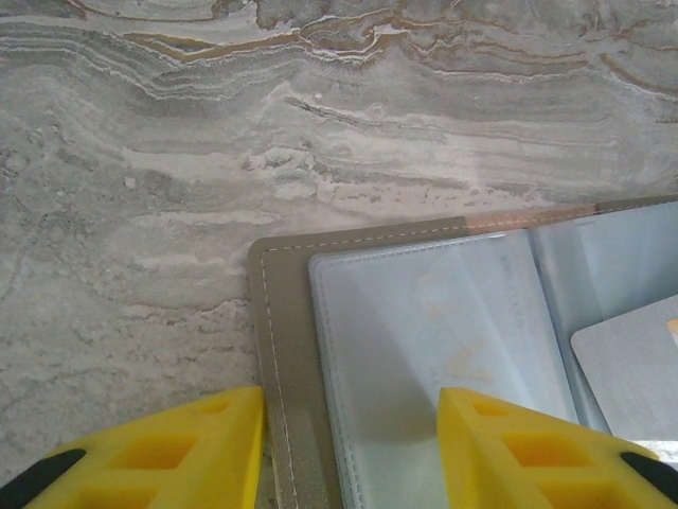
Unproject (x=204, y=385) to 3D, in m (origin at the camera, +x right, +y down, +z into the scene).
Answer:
(-0.031, 0.029, 0.094)

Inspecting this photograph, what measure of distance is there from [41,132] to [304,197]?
63mm

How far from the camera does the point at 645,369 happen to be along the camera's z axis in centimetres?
10.2

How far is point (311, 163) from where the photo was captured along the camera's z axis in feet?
0.360

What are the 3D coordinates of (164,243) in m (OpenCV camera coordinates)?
(-0.042, -0.003, 0.097)

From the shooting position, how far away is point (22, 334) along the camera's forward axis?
87mm

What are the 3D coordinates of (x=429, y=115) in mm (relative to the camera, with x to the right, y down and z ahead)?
(25, -41, 121)

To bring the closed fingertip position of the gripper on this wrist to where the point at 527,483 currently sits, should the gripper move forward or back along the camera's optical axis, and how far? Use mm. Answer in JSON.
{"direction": "back", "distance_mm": 38}

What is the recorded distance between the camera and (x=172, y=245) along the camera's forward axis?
98 millimetres

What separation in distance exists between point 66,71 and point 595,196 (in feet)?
0.497

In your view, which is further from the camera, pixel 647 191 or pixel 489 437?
pixel 647 191

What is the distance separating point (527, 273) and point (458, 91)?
58mm

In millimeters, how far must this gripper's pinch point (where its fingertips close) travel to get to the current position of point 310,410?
9

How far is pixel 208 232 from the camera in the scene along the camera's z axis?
10.0cm

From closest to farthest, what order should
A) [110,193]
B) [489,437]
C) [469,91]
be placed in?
[489,437]
[110,193]
[469,91]

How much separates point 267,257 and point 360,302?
0.025 meters

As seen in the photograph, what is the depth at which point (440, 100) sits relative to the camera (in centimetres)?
12.3

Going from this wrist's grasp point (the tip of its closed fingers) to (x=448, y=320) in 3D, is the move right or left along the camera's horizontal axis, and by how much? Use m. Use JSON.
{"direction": "right", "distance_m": 0.025}

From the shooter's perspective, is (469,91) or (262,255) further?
(469,91)

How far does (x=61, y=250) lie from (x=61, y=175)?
0.058 feet

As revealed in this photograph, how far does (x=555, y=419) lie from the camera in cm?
7.3

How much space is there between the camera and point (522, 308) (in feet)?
0.357

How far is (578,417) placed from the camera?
0.105m

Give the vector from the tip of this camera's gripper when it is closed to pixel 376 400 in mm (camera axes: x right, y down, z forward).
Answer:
(6, -1, 4)

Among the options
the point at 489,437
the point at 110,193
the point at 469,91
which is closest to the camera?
the point at 489,437

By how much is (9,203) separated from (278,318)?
6.5 cm

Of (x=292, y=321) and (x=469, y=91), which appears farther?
(x=469, y=91)
